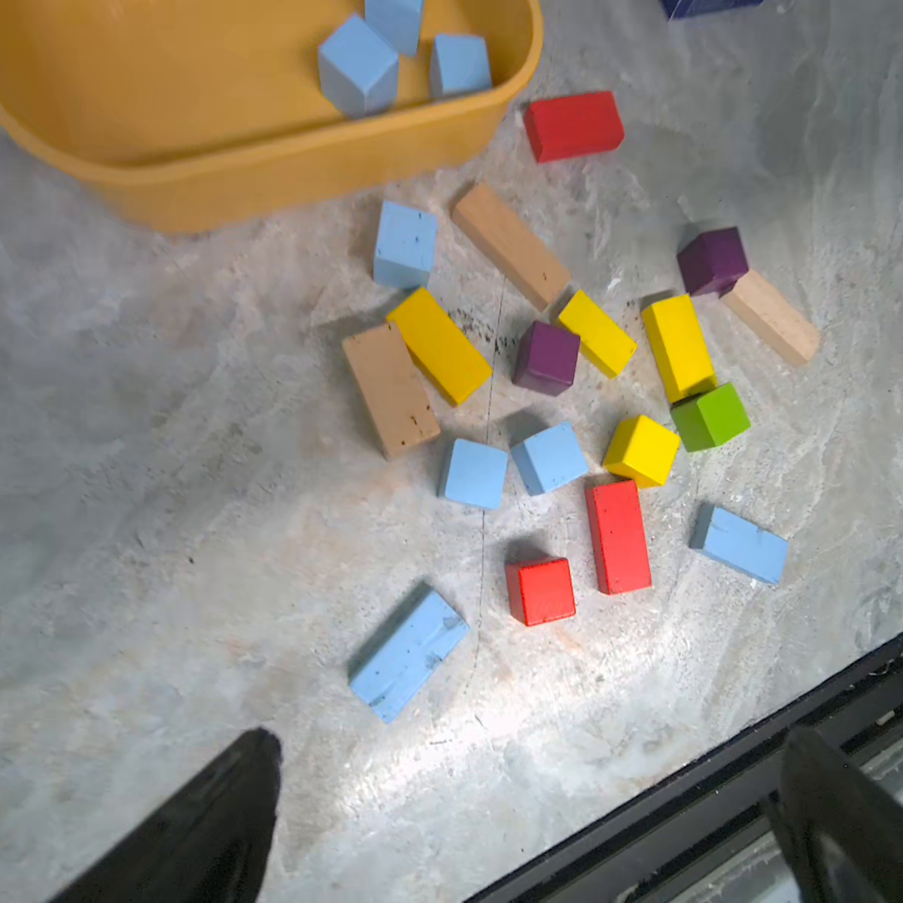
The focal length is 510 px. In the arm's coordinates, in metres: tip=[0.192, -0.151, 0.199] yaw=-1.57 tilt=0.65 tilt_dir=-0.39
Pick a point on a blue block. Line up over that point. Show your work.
Blue block: at (429, 634)
Where the gripper would land: (434, 605)
Offset right in the picture ≈ -0.002 m
Offset up in the picture ≈ -0.014 m
Picture right, in the arm's axes = (cos(yaw), sin(yaw)) = (cos(-1.57), sin(-1.57)) = (0.001, -1.000)
Picture up, in the arm's axes = (-sin(yaw), cos(yaw)) = (1.000, 0.001)
Move = offset right × picture right + offset up × picture up = -0.002 × (0.001, -1.000) + (-0.014) × (1.000, 0.001) = (-0.014, 0.002) m
Target = tip + move = (0.192, -0.151) + (-0.014, 0.002) = (0.178, -0.149) m
Length of the move = √((-0.014)² + 0.002²) = 0.014 m
Already lined up (within 0.02 m)? 0.014 < 0.02, so yes
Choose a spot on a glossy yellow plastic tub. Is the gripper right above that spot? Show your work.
Glossy yellow plastic tub: at (163, 98)
Where the gripper would land: (434, 605)
Offset right in the picture ≈ -0.143 m
Offset up in the picture ≈ 0.246 m
Picture right, in the arm's axes = (cos(yaw), sin(yaw)) = (cos(-1.57), sin(-1.57)) = (0.001, -1.000)
Picture up, in the arm's axes = (-sin(yaw), cos(yaw)) = (1.000, 0.001)
Move = offset right × picture right + offset up × picture up = -0.143 × (0.001, -1.000) + 0.246 × (1.000, 0.001) = (0.246, 0.143) m
Target = tip + move = (0.192, -0.151) + (0.246, 0.143) = (0.438, -0.008) m
Length of the move = √(0.246² + 0.143²) = 0.285 m
Lined up (within 0.02 m)? 0.285 ≥ 0.02, so no
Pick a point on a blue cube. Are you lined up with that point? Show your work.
Blue cube: at (359, 61)
Where the gripper would land: (434, 605)
Offset right in the picture ≈ -0.046 m
Offset up in the picture ≈ 0.264 m
Picture right, in the arm's axes = (cos(yaw), sin(yaw)) = (cos(-1.57), sin(-1.57)) = (0.001, -1.000)
Picture up, in the arm's axes = (-sin(yaw), cos(yaw)) = (1.000, 0.001)
Move = offset right × picture right + offset up × picture up = -0.046 × (0.001, -1.000) + 0.264 × (1.000, 0.001) = (0.264, 0.046) m
Target = tip + move = (0.192, -0.151) + (0.264, 0.046) = (0.456, -0.105) m
Length of the move = √(0.264² + 0.046²) = 0.268 m
Lined up (within 0.02 m)? 0.268 ≥ 0.02, so no
